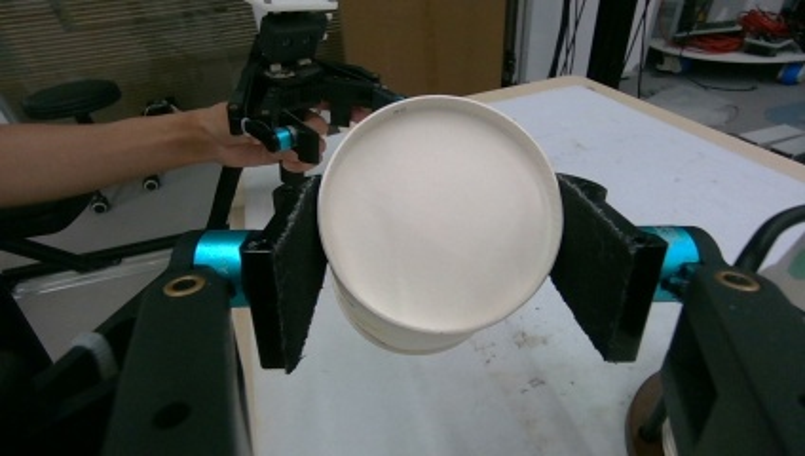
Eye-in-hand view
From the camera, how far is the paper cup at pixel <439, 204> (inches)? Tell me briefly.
The estimated depth of the paper cup at pixel <439, 204> from the camera is 3.8 inches.

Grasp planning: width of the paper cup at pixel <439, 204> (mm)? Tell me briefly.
Side to side, the width of the paper cup at pixel <439, 204> is about 55 millimetres.

